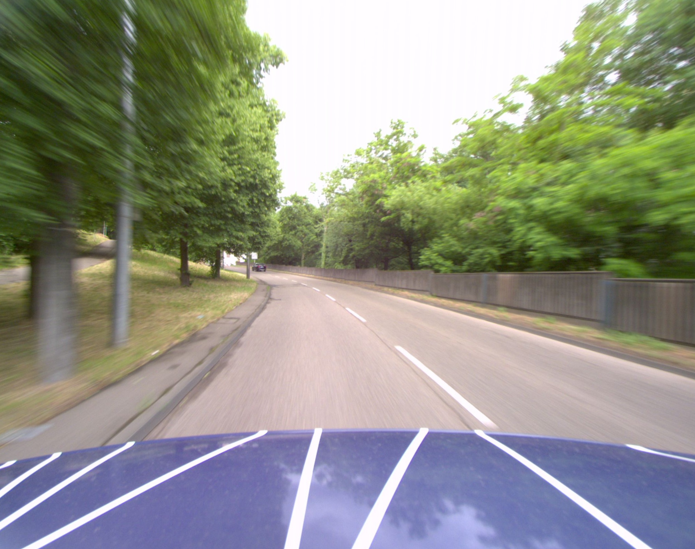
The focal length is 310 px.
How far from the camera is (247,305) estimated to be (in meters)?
13.3

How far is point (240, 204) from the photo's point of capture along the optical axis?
45.2 ft

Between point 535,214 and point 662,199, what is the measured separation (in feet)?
8.04

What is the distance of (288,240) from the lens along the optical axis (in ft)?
183

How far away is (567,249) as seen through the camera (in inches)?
401

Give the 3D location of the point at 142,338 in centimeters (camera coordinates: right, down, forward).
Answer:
(-445, 137, 635)

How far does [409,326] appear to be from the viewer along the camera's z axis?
9064 mm

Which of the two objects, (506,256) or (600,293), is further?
(506,256)

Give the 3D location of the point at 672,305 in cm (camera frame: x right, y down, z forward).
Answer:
(490, 48, 526)

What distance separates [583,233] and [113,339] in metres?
12.0

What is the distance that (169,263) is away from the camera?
31.8m

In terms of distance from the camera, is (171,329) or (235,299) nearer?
(171,329)

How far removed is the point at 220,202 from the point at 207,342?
1040cm

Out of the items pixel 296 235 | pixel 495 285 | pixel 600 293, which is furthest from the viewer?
pixel 296 235

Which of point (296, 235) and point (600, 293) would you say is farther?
point (296, 235)

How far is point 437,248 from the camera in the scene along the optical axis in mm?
16375

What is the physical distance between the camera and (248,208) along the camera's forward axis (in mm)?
16181

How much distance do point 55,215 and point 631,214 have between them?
38.0 feet

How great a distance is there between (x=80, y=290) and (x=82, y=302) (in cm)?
287

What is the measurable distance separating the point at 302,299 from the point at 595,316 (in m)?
12.2

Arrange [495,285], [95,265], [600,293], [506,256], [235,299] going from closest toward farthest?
[600,293], [495,285], [506,256], [235,299], [95,265]

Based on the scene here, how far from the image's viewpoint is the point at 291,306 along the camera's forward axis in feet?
44.7

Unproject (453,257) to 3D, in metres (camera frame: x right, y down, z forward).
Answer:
(5.10, -0.82, 16.00)
